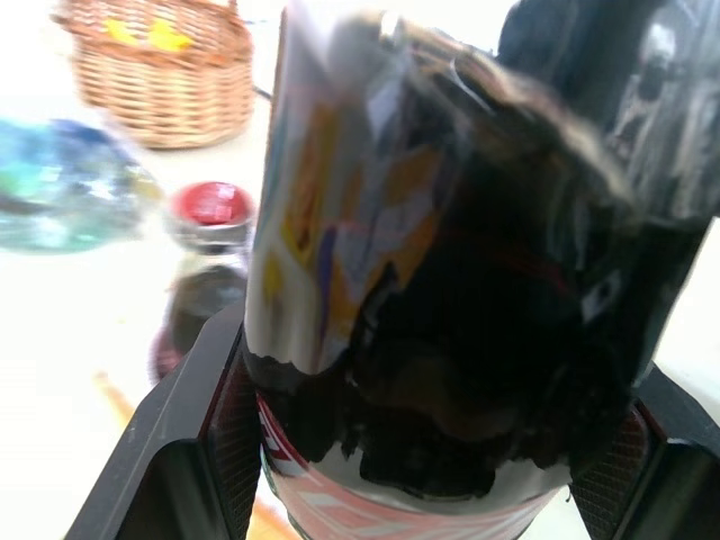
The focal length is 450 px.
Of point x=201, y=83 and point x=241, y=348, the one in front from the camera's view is point x=241, y=348.
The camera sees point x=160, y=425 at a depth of 0.060 m.
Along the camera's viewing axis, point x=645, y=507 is 0.061 m out.
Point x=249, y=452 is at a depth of 0.070 m.
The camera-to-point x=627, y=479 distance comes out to 0.062 m.
